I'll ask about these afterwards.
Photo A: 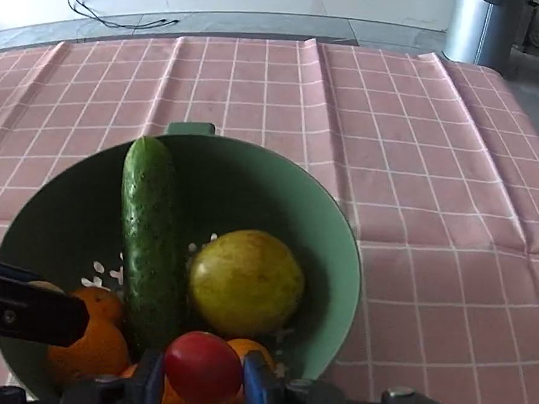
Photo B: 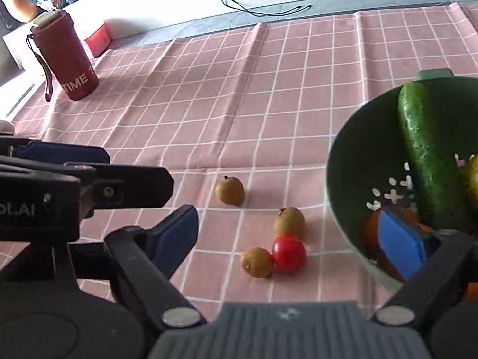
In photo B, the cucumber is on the right.
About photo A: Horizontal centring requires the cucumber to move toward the right.
